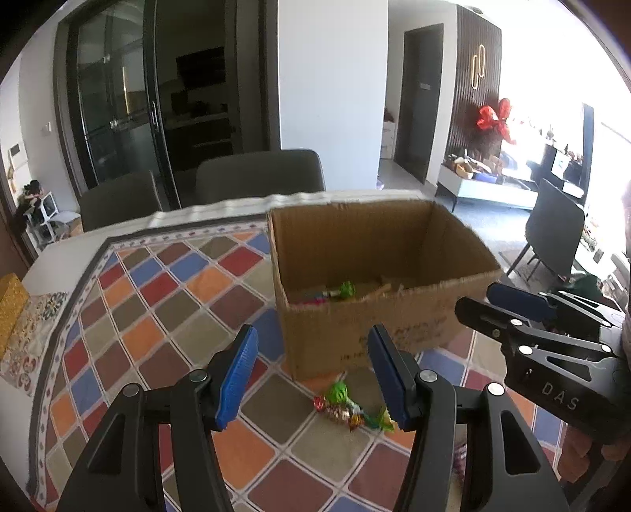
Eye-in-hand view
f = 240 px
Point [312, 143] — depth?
The camera is separated from point [312, 143] by 1223 mm.
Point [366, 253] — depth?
The camera is separated from point [366, 253] by 334 mm.
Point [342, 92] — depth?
The camera is separated from point [342, 92] by 1043 mm.
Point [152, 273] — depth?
The camera is separated from point [152, 273] by 405 mm.
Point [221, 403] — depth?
The camera is separated from point [221, 403] by 67 mm.
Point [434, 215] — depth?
The camera is separated from point [434, 215] by 304 mm.
